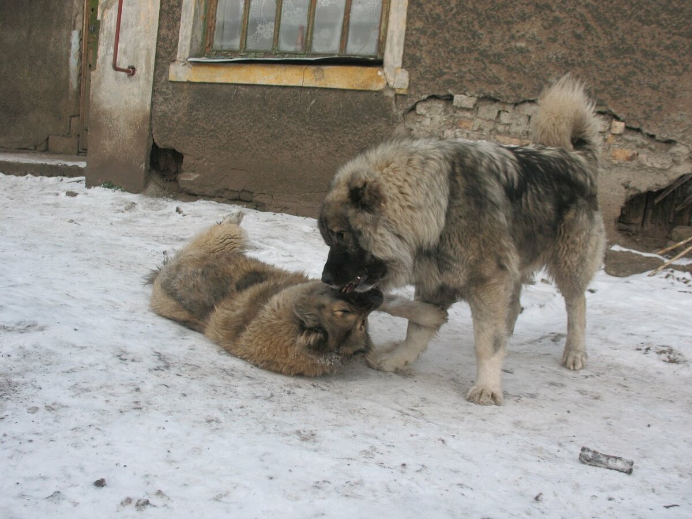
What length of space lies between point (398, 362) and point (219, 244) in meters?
1.75

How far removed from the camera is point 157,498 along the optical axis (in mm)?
1948

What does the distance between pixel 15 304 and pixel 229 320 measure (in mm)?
1200

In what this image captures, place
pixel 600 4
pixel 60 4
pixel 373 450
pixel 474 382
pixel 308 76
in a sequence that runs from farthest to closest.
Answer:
pixel 60 4 → pixel 308 76 → pixel 600 4 → pixel 474 382 → pixel 373 450

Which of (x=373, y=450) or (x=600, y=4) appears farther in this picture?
(x=600, y=4)

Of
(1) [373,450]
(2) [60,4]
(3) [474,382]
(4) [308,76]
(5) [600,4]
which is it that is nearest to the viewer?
(1) [373,450]

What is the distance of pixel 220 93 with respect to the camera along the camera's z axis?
779cm

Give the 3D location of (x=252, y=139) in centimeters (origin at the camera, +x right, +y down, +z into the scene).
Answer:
(-118, -152, 768)

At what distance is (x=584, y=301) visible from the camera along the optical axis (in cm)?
434

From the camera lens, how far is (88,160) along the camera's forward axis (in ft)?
28.8

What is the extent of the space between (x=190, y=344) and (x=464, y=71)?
175 inches

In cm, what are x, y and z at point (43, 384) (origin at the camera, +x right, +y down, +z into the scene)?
(-130, 54, 262)

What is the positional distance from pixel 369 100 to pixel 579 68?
2.24 meters

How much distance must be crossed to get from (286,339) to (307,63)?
4.74 metres

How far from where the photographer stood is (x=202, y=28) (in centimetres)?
799

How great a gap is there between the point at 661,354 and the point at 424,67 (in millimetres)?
3892

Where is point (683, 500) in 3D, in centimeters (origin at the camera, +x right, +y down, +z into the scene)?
(131, 94, 237)

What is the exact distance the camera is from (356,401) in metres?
3.20

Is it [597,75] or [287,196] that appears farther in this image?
[287,196]

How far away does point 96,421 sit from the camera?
2381 millimetres

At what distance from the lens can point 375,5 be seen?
6973 millimetres

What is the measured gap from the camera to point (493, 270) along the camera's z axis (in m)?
3.41

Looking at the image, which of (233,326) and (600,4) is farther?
(600,4)
